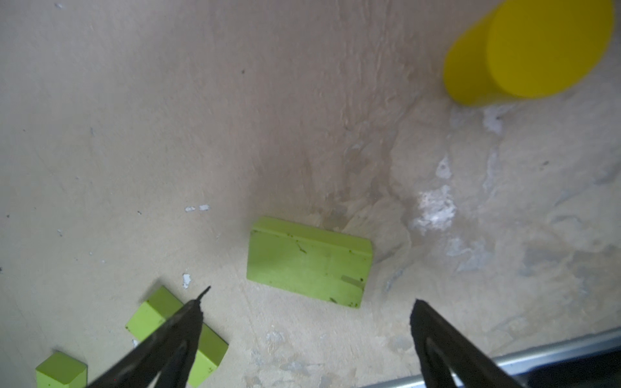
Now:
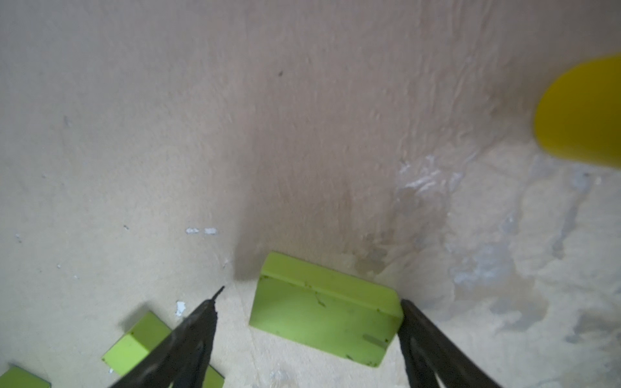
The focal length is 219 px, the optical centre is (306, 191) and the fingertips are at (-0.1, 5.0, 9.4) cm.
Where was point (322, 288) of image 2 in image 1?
[301, 237]
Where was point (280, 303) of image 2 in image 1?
[269, 254]
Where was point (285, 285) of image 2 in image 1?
[272, 237]
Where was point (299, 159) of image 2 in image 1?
[265, 137]
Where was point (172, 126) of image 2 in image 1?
[168, 124]
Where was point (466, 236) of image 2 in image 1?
[410, 185]
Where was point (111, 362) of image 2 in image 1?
[133, 330]
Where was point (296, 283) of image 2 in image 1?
[280, 234]
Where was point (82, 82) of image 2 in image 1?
[101, 100]
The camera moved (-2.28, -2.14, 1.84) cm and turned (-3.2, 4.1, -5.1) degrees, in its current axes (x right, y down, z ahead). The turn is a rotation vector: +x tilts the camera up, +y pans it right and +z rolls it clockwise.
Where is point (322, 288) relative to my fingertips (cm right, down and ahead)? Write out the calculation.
In image 1: (301, 237)
Lens distortion: small
Without the rotation = (301, 237) rotated by (3.2, -4.1, 5.1) degrees = (282, 223)
Parallax in y = 223 - 288 = -65 px
Pixels from centre = 223 - 191 = 32 px
Depth = (focal length * move down - pixels from centre * move ahead) / parallax = (219 * (-2.14) - 32 * 1.84) / (-65) = (-468.66 - 58.88) / (-65) = -527.54 / (-65) = 8.1 cm
Right of the camera: about 0.6 cm
Down from the camera: about 3.4 cm
Offset = (right, down, depth) - fingertips = (0.6, 3.4, 8.1) - (-0.1, 5.0, 9.4) = (0.7, -1.6, -1.3) cm
Is that point where the fingertips would close? no
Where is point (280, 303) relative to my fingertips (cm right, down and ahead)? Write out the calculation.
In image 1: (269, 254)
Lens distortion: small
Without the rotation = (269, 254) rotated by (3.2, -4.1, 5.1) degrees = (248, 238)
Parallax in y = 238 - 303 = -65 px
Pixels from centre = 238 - 191 = 47 px
Depth = (focal length * move down - pixels from centre * move ahead) / parallax = (219 * (-2.14) - 47 * 1.84) / (-65) = (-468.66 - 86.48) / (-65) = -555.14 / (-65) = 8.5 cm
Right of the camera: about -1.0 cm
Down from the camera: about 4.1 cm
Offset = (right, down, depth) - fingertips = (-1.0, 4.1, 8.5) - (-0.1, 5.0, 9.4) = (-0.9, -0.9, -0.9) cm
Is that point where the fingertips would close? maybe
